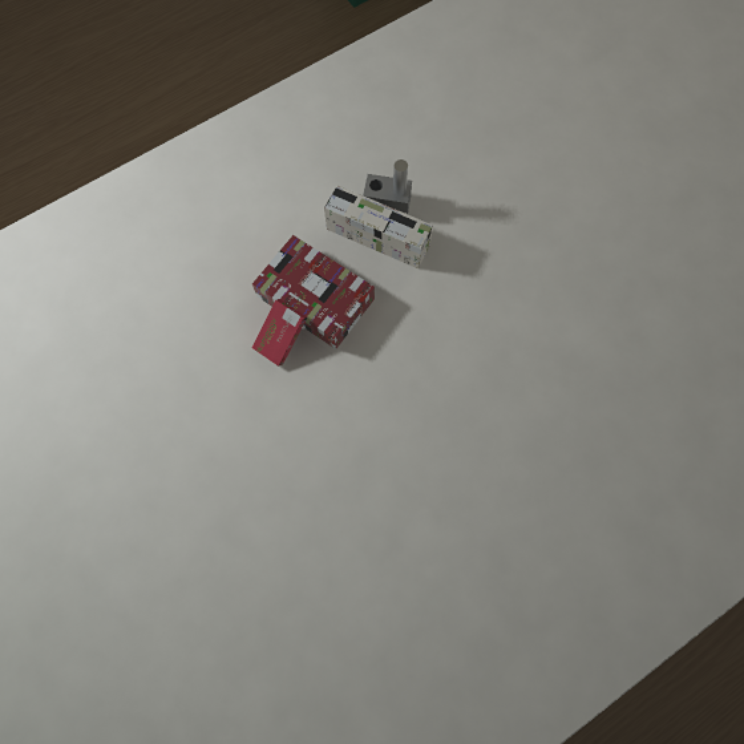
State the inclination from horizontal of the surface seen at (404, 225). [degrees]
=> 0
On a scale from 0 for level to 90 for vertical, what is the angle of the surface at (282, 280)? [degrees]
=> 0
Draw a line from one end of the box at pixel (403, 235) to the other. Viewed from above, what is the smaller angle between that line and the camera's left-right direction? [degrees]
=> 26
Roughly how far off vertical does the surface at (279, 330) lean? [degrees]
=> 56
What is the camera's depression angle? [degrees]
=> 72
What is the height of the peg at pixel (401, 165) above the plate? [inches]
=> 2
